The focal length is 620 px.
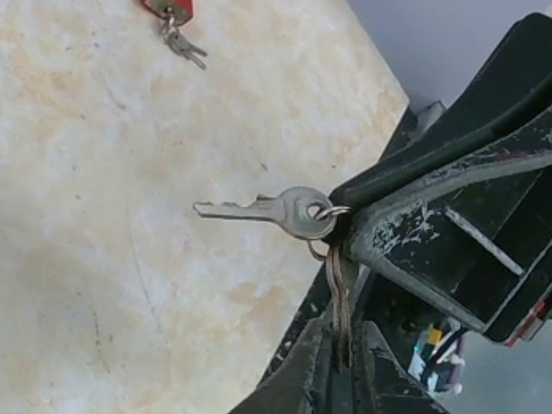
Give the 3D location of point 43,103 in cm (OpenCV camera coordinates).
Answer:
(-12.4, -5.5, 35.2)

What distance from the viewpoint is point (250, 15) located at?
0.526 metres

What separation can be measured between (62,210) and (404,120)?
1.452 feet

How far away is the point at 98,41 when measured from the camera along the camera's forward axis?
0.396 m

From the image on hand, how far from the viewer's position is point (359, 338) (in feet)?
0.420

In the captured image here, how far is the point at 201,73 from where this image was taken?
1.497ft

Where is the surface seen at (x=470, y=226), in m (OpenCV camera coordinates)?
(0.056, 0.006, 0.173)

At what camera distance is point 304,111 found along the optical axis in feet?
1.752

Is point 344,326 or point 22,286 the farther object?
point 22,286

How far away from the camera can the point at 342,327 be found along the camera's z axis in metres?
0.143

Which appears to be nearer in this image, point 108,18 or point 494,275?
point 494,275

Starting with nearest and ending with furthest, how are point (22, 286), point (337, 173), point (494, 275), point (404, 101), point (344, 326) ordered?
point (344, 326) → point (494, 275) → point (22, 286) → point (337, 173) → point (404, 101)

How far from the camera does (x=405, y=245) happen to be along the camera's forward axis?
159 millimetres

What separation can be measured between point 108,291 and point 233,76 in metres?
0.211

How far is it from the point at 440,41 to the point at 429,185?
0.575m

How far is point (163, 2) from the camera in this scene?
434 mm

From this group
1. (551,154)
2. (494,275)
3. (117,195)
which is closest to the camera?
(551,154)

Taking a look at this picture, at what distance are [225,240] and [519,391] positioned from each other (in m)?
0.414

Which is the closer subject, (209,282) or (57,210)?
(57,210)

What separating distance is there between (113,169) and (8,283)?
0.094 m

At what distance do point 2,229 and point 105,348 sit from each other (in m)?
0.076

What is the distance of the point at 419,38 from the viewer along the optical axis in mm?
689

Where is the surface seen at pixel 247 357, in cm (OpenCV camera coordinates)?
(-1.8, 9.6, 38.9)
